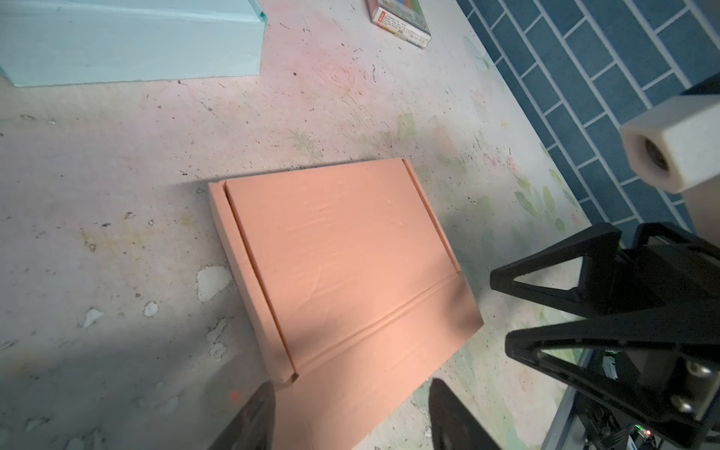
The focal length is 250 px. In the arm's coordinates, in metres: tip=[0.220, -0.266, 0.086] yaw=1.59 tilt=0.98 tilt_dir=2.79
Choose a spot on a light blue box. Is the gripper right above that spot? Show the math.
Light blue box: pixel (86, 41)
Spot straight below the gripper: (313, 387)
Offset right in the picture ≈ -0.138 m
Offset up in the picture ≈ 0.168 m
Picture right, in the arm's axes = (cos(yaw), sin(yaw)) = (cos(1.59), sin(1.59)) = (-0.019, 1.000)
Picture up, in the arm's axes = (-sin(yaw), cos(yaw)) = (-1.000, -0.019)
Move = offset right × picture right + offset up × picture up = -0.138 × (-0.019, 1.000) + 0.168 × (-1.000, -0.019) = (-0.165, -0.141) m
Target = tip + move = (0.220, -0.266) + (-0.165, -0.141) = (0.055, -0.407) m
Length of the move = √((-0.165)² + (-0.141)²) = 0.217 m
Lined up (within 0.02 m)? 0.217 ≥ 0.02, so no
